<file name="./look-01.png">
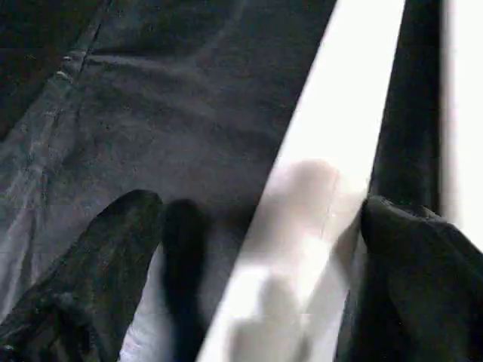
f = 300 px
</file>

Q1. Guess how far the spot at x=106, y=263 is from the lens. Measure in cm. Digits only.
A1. 6.2

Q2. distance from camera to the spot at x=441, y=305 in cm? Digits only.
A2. 6.8

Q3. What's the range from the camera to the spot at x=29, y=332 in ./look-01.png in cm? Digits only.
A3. 4.7

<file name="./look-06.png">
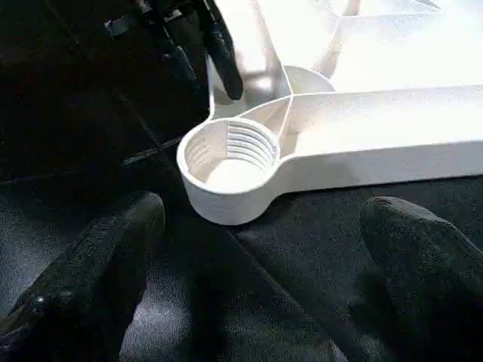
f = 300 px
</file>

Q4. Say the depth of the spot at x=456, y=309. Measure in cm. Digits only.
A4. 6.3

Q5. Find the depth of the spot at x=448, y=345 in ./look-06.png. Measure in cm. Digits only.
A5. 6.5

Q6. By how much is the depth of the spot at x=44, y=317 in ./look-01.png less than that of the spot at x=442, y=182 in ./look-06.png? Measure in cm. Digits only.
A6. 13.7

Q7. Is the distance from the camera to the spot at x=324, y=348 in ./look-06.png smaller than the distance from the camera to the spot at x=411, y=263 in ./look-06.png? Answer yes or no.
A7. No

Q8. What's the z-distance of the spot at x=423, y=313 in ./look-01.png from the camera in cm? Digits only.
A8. 7.3

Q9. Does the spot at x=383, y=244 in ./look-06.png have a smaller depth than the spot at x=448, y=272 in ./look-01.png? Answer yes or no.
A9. No

